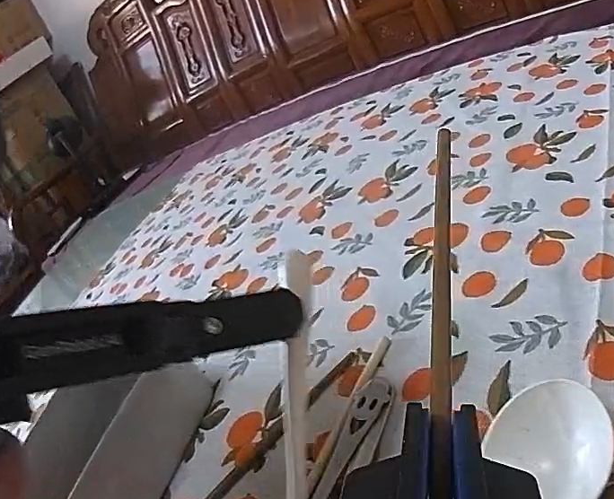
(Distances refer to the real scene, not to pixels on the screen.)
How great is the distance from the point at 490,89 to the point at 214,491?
451 millimetres

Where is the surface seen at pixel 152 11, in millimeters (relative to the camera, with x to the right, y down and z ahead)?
(-572, -813, 1748)

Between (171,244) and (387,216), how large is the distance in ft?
1.146

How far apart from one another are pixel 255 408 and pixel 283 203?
279mm

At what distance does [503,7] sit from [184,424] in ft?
3.799

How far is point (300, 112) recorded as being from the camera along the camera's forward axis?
4.413ft

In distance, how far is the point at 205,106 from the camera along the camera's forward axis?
180.0cm

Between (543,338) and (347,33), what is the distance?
4.275ft

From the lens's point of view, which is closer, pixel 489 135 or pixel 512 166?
pixel 512 166

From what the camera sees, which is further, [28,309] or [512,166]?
[28,309]

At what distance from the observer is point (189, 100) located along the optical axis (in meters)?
1.832

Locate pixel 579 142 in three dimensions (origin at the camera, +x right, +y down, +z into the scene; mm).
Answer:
(191, -80, 357)

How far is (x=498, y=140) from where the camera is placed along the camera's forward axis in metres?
0.426

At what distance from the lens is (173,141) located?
1.971 m

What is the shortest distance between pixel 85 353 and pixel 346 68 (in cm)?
141.3

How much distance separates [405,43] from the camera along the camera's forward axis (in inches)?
51.59

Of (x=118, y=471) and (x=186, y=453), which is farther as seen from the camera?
(x=186, y=453)

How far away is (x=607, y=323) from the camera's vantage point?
225mm

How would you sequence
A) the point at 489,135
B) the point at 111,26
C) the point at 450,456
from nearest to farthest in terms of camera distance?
the point at 450,456
the point at 489,135
the point at 111,26

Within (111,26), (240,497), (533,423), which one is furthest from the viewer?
(111,26)

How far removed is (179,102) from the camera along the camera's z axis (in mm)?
1867

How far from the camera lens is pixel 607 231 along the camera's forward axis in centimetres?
27.1

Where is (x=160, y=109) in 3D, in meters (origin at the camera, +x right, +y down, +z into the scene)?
(-0.555, -0.506, 1.947)
